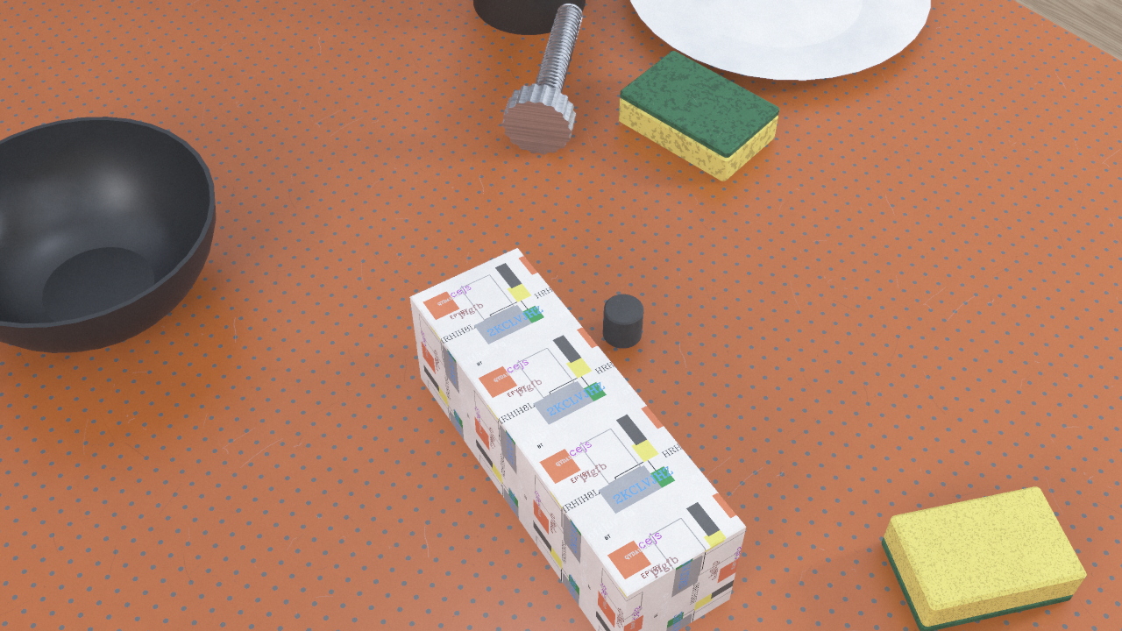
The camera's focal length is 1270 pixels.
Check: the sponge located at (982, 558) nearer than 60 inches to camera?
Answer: yes
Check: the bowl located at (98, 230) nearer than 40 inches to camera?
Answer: yes
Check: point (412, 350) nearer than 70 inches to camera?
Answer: yes
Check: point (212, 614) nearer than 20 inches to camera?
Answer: no
